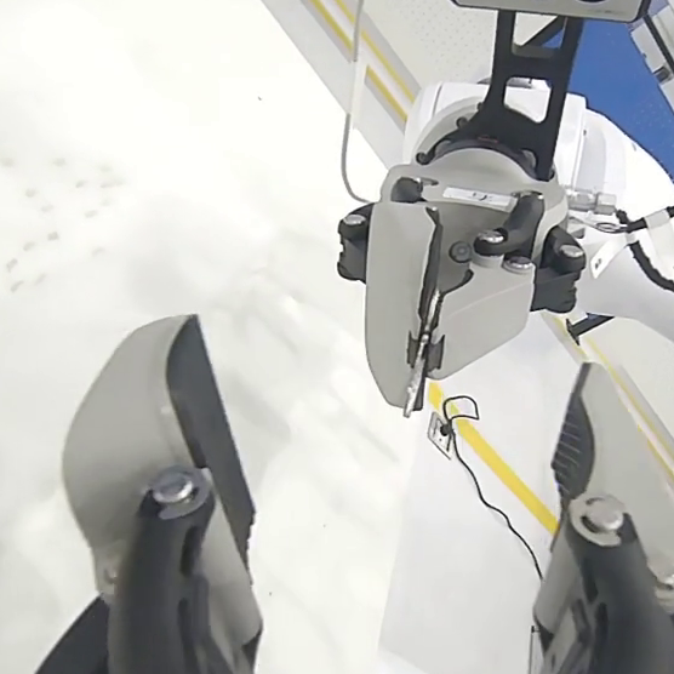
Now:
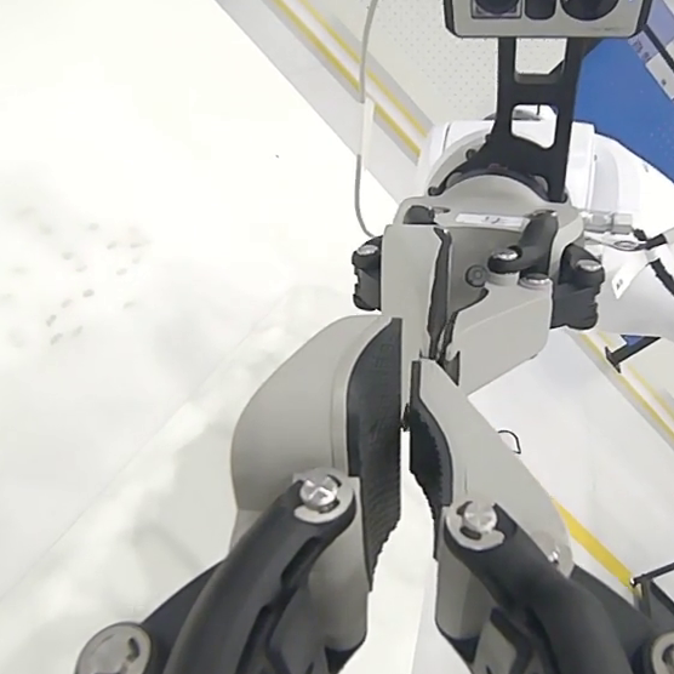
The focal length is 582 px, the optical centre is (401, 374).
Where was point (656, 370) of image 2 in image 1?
[614, 345]
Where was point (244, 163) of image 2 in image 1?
[223, 103]
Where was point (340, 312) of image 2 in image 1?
[318, 271]
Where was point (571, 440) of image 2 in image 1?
[527, 409]
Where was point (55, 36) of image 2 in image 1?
out of view
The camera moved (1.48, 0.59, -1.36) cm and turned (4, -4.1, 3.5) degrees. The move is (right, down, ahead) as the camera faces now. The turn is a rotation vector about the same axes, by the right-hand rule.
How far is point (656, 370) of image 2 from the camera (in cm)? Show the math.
In image 1: (614, 345)
Lens distortion: small
With the camera's turn undone = (614, 345) rotated by (-4, 4.1, -3.5) degrees = (661, 371)
Shift in x = 661 - 656 = 5 px, too small to triangulate
Depth by eye ≈ 382.5 cm
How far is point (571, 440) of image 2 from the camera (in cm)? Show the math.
In image 1: (527, 409)
Lens distortion: small
With the camera's turn undone = (527, 409) rotated by (-4, 4.1, -3.5) degrees = (576, 442)
Shift in x = 576 - 571 = 5 px, too small to triangulate
Depth by eye ≈ 272.3 cm
